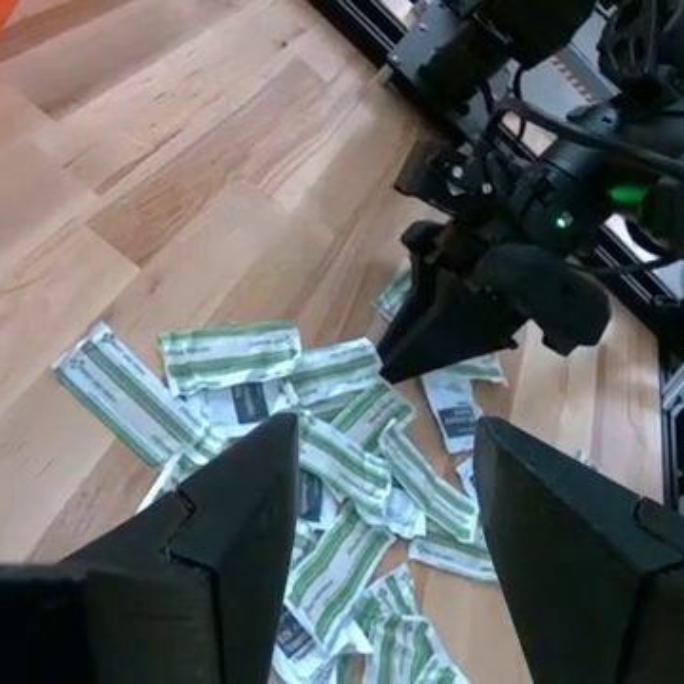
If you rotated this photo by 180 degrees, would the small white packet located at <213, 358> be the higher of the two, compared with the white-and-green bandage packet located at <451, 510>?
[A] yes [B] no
[B] no
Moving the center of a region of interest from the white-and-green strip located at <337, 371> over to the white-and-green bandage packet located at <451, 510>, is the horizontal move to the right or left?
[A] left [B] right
[B] right
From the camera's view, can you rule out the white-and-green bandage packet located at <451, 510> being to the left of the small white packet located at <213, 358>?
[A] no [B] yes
[B] yes
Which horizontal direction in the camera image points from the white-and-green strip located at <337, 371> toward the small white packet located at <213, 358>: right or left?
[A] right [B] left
[B] left
